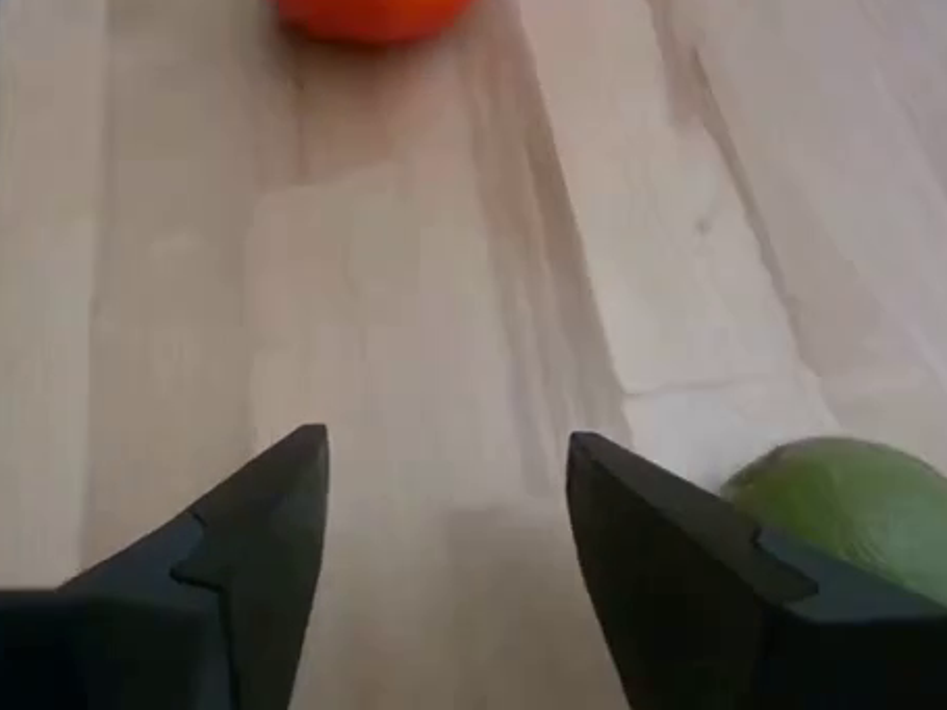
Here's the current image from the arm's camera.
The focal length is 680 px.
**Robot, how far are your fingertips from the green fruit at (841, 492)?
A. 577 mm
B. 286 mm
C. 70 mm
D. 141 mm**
C

